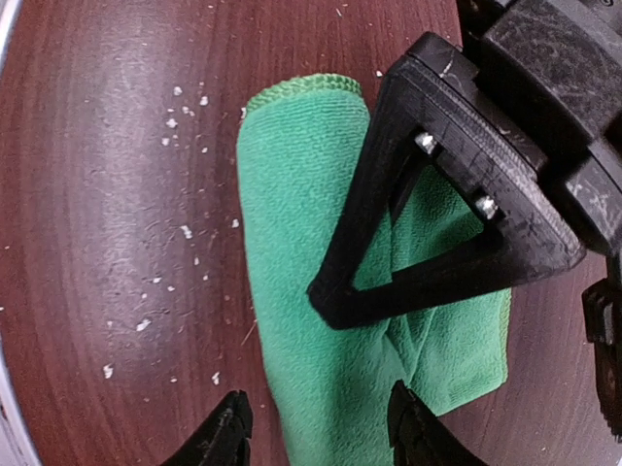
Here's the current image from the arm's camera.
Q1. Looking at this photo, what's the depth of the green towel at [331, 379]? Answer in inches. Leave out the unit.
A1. 4.1

